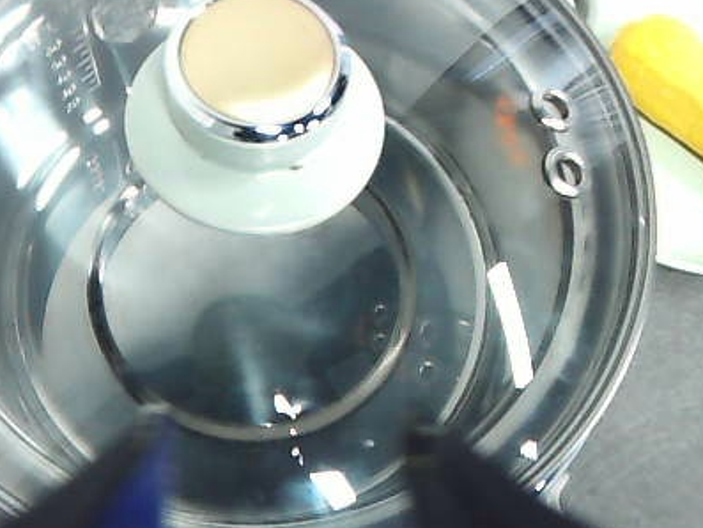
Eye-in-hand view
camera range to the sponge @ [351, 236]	Not visible
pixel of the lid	[503, 199]
